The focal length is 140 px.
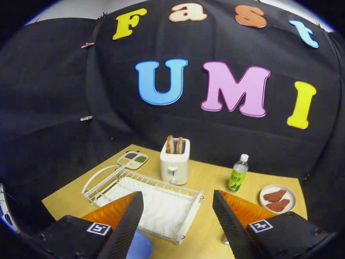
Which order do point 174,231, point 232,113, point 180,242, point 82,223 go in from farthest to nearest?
point 232,113
point 174,231
point 180,242
point 82,223

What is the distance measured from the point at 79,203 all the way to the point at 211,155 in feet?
2.59

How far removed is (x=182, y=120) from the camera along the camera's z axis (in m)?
0.84

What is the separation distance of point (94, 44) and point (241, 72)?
1140mm

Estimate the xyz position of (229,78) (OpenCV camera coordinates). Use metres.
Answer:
(0.288, -0.304, 0.652)

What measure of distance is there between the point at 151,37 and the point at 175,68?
1.017 feet

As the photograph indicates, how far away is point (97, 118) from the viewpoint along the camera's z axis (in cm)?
101.2

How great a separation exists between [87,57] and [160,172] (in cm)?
111.8

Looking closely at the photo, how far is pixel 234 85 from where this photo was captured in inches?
25.73

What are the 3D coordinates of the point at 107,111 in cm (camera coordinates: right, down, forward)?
(-50.6, -16.3, 102.2)

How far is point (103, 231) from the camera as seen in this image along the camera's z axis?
2.27 inches

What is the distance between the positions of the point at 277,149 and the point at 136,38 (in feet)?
3.93

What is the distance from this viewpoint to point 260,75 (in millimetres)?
578

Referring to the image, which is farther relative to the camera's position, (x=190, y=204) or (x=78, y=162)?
(x=78, y=162)

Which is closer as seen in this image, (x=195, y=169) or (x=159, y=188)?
(x=159, y=188)

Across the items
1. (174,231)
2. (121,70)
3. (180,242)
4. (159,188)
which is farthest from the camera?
(121,70)

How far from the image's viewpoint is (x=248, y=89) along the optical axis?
0.63m

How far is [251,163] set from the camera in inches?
30.05

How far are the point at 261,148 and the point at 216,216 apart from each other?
0.53m

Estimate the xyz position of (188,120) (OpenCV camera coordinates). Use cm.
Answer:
(9.0, -6.3, 82.3)

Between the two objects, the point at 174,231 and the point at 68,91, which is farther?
the point at 68,91

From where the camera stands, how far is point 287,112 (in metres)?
0.58

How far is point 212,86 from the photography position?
70.1 cm
